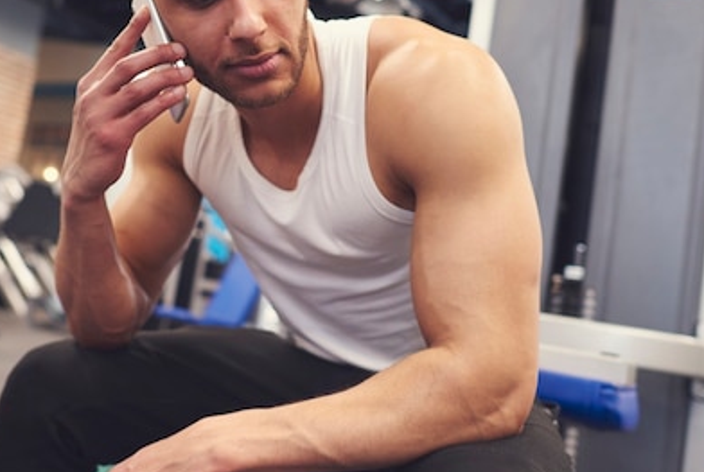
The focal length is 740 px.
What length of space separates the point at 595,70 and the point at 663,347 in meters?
1.12

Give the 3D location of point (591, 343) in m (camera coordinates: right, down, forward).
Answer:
(0.43, 0.19, 1.38)

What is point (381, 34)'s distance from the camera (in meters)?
1.03

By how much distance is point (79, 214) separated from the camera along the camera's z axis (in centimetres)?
97

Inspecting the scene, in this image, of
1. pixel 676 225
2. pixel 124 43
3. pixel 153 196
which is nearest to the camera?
pixel 124 43

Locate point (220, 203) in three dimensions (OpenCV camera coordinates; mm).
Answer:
(-200, -49, 1102)

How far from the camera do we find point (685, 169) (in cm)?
192

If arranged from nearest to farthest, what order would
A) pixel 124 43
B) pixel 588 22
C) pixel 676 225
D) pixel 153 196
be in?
pixel 124 43, pixel 153 196, pixel 676 225, pixel 588 22

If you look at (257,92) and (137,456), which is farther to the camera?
(257,92)

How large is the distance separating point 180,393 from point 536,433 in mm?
467

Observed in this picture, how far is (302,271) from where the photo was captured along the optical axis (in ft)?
3.44

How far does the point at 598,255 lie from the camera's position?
6.52ft

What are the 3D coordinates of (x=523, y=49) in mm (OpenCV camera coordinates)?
(462, -507, 2026)

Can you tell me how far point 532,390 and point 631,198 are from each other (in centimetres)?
132

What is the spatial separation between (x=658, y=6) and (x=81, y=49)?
936 centimetres

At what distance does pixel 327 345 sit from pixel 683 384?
119 cm

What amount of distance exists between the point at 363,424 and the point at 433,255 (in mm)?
197

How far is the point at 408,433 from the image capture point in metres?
0.74

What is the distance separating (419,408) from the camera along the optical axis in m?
0.75

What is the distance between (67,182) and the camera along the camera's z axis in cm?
97

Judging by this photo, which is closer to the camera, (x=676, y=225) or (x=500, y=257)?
(x=500, y=257)

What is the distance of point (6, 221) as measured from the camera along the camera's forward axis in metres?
4.98

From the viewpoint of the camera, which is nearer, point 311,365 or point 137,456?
point 137,456
